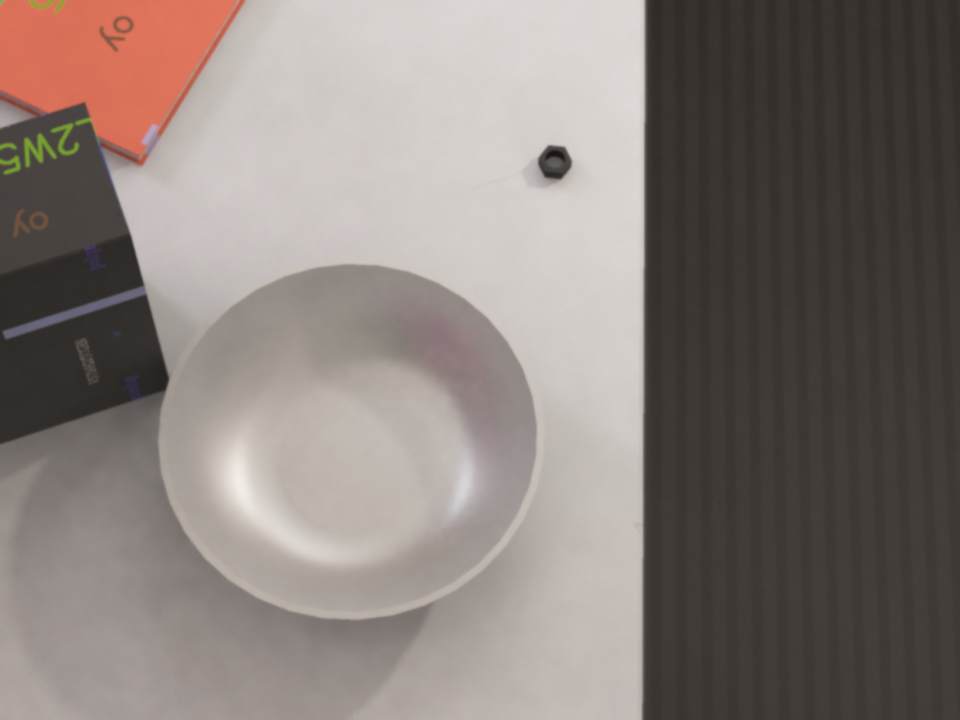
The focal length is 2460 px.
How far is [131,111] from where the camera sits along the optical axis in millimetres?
1064

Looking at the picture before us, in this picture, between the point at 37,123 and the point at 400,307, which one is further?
the point at 400,307

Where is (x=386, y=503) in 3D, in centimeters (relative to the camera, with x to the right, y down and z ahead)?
(-3.8, 5.9, 100.6)

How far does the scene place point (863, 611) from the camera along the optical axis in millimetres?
1670

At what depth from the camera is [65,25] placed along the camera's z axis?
107.9 cm

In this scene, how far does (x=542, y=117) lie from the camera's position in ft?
3.538

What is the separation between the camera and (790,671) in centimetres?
165.3

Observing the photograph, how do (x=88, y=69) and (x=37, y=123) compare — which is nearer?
(x=37, y=123)

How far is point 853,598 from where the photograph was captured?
1673mm

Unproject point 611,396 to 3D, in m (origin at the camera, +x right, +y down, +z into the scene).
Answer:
(0.055, 0.015, 1.030)

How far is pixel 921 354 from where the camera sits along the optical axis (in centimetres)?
174.1

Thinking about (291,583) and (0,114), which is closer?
(291,583)

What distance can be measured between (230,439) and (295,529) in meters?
0.046

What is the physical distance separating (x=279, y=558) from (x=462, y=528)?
0.075 m

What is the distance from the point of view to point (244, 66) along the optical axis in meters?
1.085

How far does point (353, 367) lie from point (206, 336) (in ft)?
0.221

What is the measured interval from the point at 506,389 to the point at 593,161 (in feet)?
0.414

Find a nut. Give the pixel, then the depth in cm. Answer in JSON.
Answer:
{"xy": [558, 153], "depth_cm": 106.7}
